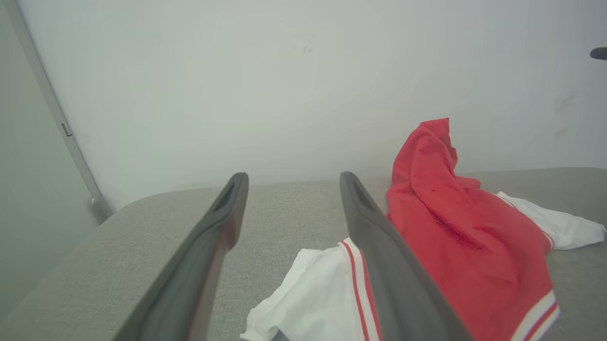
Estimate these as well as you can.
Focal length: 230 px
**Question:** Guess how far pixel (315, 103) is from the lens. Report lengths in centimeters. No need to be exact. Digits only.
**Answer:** 59

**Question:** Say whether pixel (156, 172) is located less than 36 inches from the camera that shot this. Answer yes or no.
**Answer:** yes

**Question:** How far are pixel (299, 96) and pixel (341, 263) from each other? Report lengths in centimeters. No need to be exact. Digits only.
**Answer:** 43

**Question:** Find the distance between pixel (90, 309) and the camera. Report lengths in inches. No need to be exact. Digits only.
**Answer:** 9

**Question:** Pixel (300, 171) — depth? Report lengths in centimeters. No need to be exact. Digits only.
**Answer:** 67

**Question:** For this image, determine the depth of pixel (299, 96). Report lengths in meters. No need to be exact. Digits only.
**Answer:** 0.58

